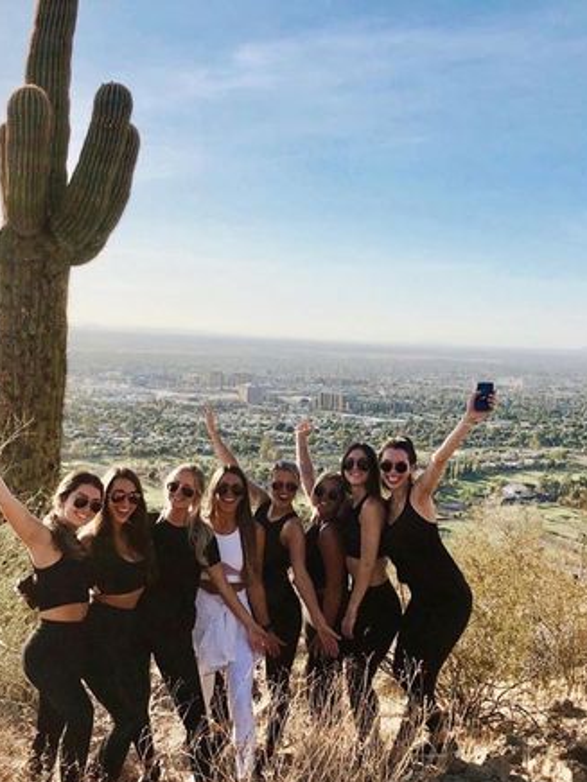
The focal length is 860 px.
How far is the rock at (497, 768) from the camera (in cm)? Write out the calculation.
Opposite edges: (483, 765), (511, 765)
Actual span ≈ 16.0 cm
Span in pixels = 511 - 483 = 28 px
Distance = focal length · actual span / span in pixels = 860 · 16.0 / 28 = 491.4 cm
